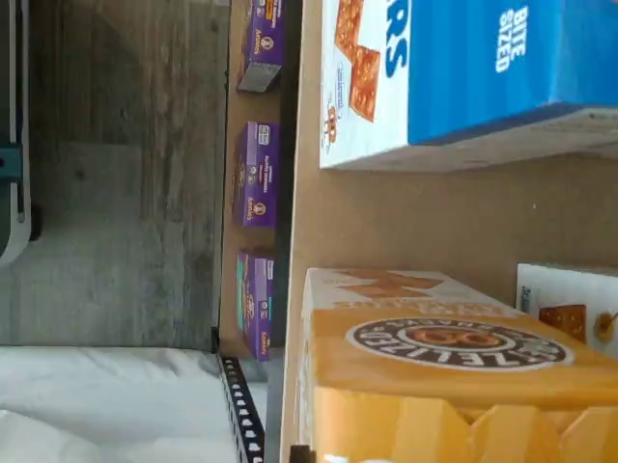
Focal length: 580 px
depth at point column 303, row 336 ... 31.4 centimetres
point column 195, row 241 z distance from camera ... 102.7 centimetres
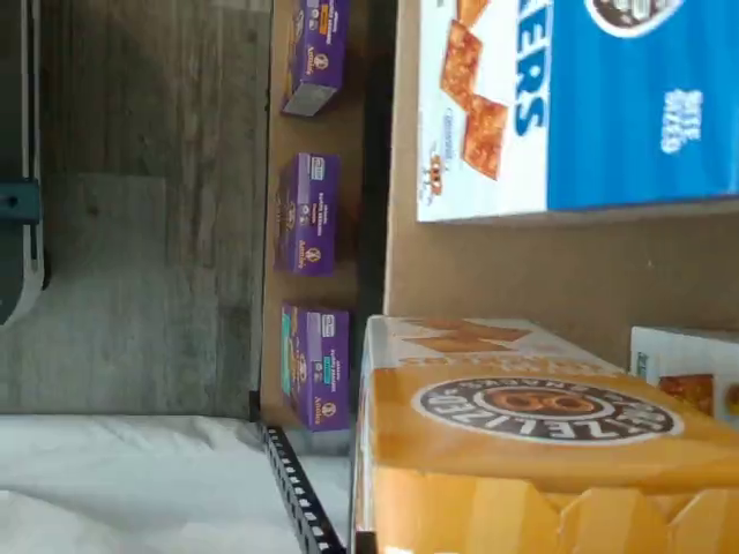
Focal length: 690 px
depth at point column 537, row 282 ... 36.3 centimetres
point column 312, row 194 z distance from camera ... 78.9 centimetres
